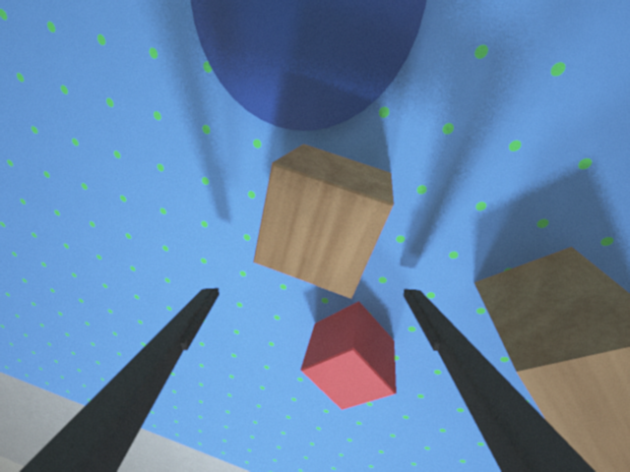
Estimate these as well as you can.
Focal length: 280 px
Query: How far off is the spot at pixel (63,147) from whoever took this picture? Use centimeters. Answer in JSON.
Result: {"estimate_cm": 17.4}
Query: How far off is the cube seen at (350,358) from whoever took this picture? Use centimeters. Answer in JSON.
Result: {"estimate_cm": 14.6}
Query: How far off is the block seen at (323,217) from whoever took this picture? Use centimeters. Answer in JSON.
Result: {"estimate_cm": 10.5}
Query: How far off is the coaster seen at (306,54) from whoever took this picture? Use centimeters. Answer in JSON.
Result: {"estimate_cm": 11.9}
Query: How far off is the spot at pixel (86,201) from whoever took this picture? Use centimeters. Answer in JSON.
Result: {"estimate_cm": 19.0}
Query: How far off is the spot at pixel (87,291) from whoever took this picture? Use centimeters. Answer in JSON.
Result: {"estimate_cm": 23.7}
